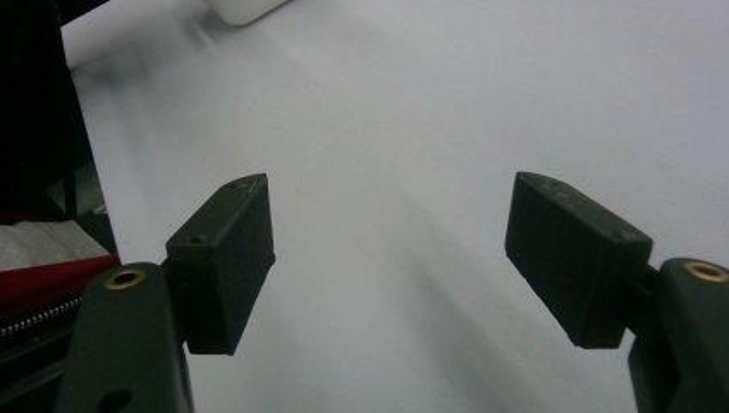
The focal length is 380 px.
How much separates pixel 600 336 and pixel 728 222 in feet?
0.39

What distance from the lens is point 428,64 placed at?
247mm

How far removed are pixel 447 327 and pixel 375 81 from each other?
16.8 cm

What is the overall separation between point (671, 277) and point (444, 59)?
21.1cm

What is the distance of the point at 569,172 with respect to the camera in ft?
0.58

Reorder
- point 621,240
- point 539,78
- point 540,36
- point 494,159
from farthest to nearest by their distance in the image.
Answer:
1. point 540,36
2. point 539,78
3. point 494,159
4. point 621,240

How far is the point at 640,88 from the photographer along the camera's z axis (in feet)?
0.64

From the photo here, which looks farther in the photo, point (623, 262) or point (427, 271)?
point (427, 271)

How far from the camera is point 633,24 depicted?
8.79 inches

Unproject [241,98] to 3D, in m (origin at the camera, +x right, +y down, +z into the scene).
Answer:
(-0.090, -0.079, 0.276)

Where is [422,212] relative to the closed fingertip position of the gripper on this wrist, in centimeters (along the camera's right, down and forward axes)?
(2.0, -0.3, 7.0)

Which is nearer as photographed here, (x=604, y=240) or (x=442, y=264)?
(x=604, y=240)

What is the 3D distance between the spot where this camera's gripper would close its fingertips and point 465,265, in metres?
0.06

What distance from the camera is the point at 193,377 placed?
161 mm

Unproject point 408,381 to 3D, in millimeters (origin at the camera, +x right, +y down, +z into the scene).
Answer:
(17, 66, 140)

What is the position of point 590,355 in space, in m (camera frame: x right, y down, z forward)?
(0.080, 0.053, 0.131)

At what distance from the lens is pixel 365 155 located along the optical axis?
0.21m

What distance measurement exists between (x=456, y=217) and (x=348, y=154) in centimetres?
7.5

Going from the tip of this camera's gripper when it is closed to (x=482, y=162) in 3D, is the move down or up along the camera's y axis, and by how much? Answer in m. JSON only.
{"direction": "up", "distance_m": 0.029}

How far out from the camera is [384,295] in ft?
0.54

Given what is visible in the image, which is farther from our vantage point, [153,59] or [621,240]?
[153,59]

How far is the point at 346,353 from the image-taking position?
0.15 m

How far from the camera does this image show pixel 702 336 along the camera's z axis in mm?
53

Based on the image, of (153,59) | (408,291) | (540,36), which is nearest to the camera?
(408,291)

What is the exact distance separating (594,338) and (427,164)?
132 mm

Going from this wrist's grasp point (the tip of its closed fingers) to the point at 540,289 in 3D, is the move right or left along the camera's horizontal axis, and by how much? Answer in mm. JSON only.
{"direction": "right", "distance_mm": 35}

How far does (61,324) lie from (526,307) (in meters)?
0.24
